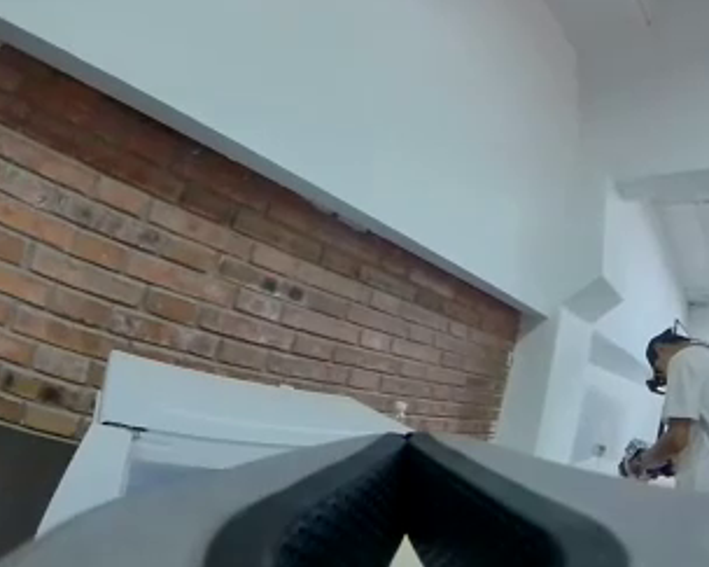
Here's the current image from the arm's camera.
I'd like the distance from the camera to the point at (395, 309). 108.1cm
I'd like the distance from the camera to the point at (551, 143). 140.4cm
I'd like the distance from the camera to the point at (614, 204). 134.5cm
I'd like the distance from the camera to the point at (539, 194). 132.8cm
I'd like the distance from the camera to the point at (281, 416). 45.1cm
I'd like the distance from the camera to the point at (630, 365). 216.9cm
